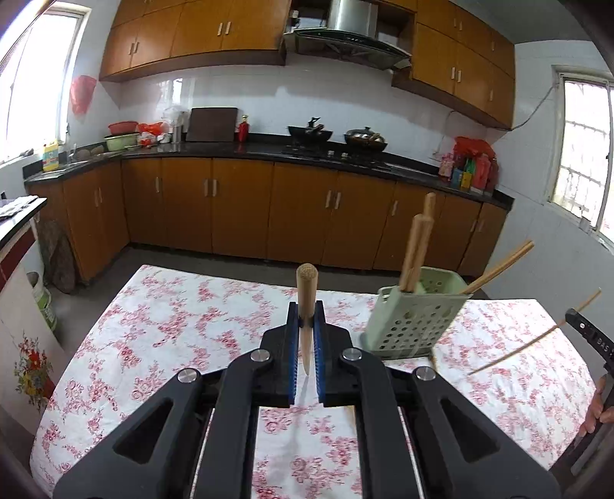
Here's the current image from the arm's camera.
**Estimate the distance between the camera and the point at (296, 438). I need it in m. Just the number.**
0.203

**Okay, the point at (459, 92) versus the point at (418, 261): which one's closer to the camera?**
point at (418, 261)

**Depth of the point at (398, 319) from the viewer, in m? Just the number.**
0.278

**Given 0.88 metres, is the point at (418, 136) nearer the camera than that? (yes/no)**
no

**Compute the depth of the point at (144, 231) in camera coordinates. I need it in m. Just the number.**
1.416

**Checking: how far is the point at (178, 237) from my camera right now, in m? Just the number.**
1.452

